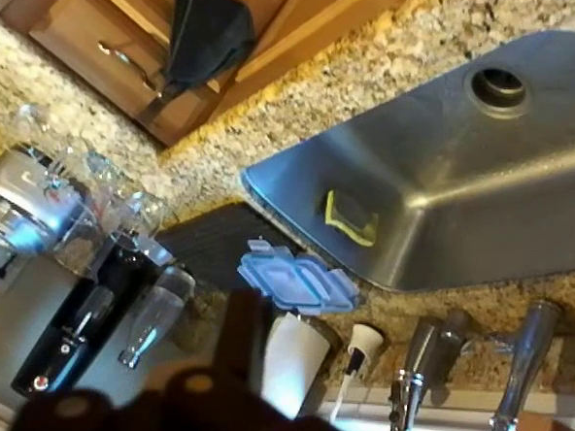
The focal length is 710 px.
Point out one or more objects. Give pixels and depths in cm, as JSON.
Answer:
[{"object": "sink", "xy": [573, 188], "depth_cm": 112.2}]

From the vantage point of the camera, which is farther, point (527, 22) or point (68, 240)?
point (68, 240)

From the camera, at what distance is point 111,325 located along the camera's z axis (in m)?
1.655

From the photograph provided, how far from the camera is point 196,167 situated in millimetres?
1294

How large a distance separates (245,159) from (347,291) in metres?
0.351

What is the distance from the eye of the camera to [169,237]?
1570 millimetres

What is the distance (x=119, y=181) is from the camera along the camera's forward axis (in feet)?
4.943

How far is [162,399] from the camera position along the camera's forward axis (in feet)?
0.369

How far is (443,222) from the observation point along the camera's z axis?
137.7 centimetres

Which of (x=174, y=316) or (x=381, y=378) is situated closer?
(x=381, y=378)

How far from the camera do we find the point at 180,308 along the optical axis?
172.8 cm

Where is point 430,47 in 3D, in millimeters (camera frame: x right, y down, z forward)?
(159, -186, 792)

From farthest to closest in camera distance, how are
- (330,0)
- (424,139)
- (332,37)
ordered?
(424,139)
(330,0)
(332,37)

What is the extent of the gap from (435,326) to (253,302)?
118.9 cm

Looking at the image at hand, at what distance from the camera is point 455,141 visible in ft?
4.188

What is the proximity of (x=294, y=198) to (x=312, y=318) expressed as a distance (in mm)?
409

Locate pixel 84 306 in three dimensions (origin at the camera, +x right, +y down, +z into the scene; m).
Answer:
(-0.458, 0.208, 1.633)

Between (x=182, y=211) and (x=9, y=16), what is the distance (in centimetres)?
47.3
